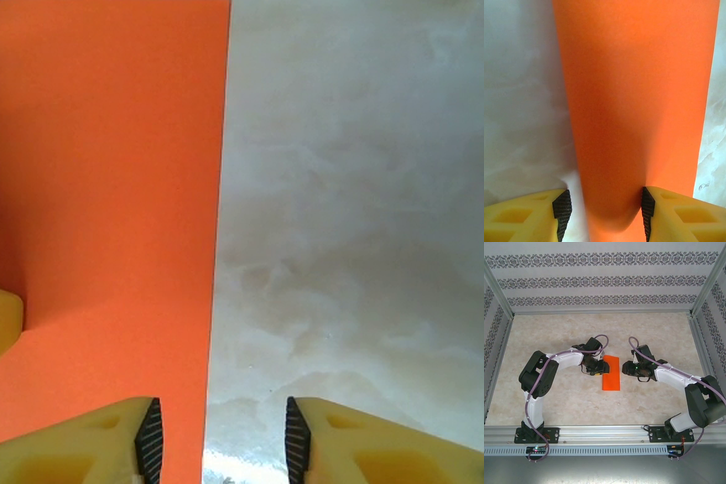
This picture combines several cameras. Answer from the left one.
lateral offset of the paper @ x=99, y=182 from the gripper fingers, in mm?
Seen from the wrist camera, the paper @ x=99, y=182 is offset from the fingertips by 40 millimetres to the left.
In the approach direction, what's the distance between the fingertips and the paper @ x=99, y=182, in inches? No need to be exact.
The approach depth from the fingertips to the paper @ x=99, y=182 is about 3 inches.
